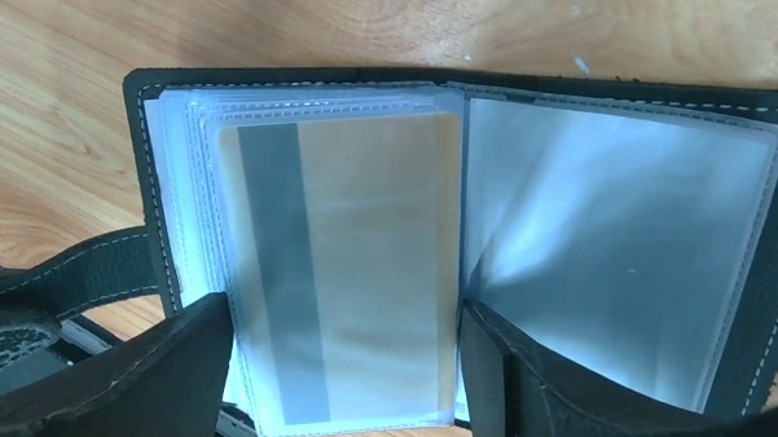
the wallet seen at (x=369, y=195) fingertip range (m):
0.04
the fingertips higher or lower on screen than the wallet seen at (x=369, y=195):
lower
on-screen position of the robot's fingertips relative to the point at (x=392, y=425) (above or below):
above
